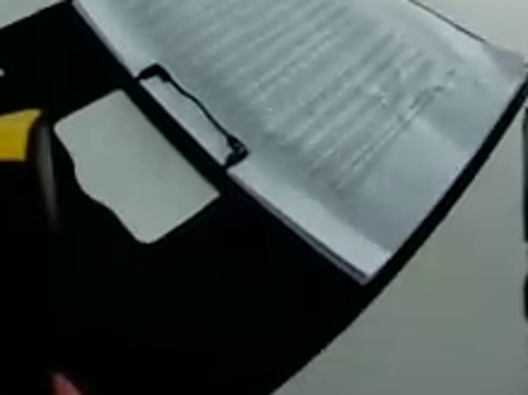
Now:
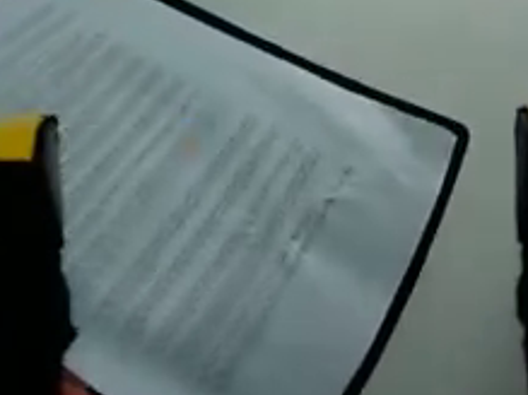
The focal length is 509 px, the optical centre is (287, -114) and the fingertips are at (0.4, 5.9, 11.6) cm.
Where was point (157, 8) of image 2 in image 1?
out of view
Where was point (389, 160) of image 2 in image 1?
[480, 71]
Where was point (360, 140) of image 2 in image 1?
[462, 57]
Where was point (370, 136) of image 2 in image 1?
[468, 55]
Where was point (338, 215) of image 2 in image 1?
[442, 98]
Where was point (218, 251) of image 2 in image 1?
[360, 106]
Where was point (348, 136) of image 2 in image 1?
[454, 53]
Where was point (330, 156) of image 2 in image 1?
[441, 62]
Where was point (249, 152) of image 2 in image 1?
[388, 52]
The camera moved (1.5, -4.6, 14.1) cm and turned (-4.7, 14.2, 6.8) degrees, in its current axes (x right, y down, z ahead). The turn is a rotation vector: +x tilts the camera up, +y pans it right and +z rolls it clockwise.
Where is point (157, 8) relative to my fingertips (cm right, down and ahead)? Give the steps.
In image 1: out of view, so can't triangulate
Depth: about 31.7 cm
Right of the camera: about -8.4 cm
Down from the camera: about 7.9 cm
From the fingertips = (right, down, depth) - fingertips = (-8.4, 7.9, 31.7) - (0.4, 5.9, 11.6) = (-8.8, 2.0, 20.1) cm
Is that point where the fingertips would close? no
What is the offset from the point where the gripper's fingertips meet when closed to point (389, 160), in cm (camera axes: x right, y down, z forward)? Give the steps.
In image 1: (480, 71)
Lens distortion: too large to triangulate
Depth: about 22.8 cm
Right of the camera: about 5.2 cm
Down from the camera: about 13.9 cm
From the fingertips = (right, down, depth) - fingertips = (5.2, 13.9, 22.8) - (0.4, 5.9, 11.6) = (4.8, 8.0, 11.2) cm
Is that point where the fingertips would close? no
